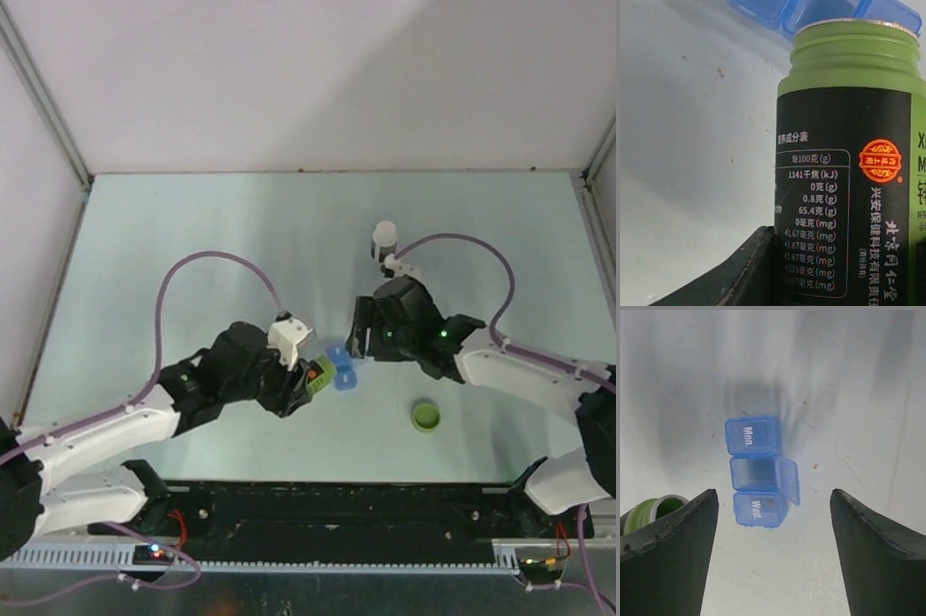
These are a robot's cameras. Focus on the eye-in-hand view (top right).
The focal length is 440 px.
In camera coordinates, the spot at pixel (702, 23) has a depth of 22.4 centimetres.
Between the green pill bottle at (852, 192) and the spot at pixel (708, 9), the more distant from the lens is the spot at pixel (708, 9).
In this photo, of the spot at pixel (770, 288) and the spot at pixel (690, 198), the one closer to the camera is the spot at pixel (770, 288).
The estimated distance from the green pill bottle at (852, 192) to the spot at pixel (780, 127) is 3.2 centimetres.
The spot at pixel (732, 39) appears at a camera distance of 22.3 centimetres.
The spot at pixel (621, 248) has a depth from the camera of 21.7 centimetres.
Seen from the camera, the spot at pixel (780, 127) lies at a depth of 13.5 centimetres.
